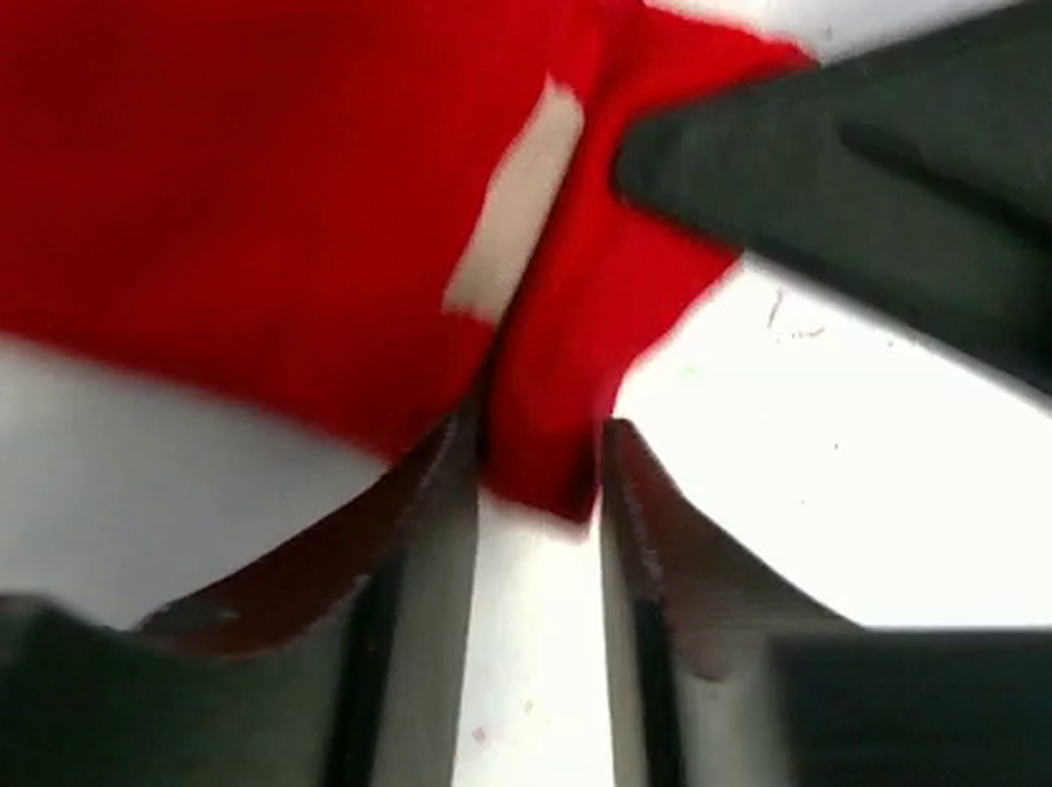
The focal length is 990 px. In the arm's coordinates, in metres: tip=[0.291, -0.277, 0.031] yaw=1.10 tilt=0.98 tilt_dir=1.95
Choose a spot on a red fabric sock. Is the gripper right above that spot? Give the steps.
Red fabric sock: pixel (175, 34)
Spot straight below the gripper: (496, 421)
Gap right in the picture ≈ -0.045 m
Gap up in the picture ≈ 0.058 m
Picture right, in the arm's axes = (cos(yaw), sin(yaw)) = (cos(1.10), sin(1.10)) = (0.454, 0.891)
Picture up, in the arm's axes = (-sin(yaw), cos(yaw)) = (-0.891, 0.454)
Move = gap right · picture right + gap up · picture up = -0.045 · (0.454, 0.891) + 0.058 · (-0.891, 0.454) = (-0.072, -0.014) m
New position = tip + move = (0.291, -0.277) + (-0.072, -0.014) = (0.219, -0.291) m
Length of the move = √((-0.072)² + (-0.014)²) = 0.073 m
Lined up (within 0.02 m)? 0.073 ≥ 0.02, so no
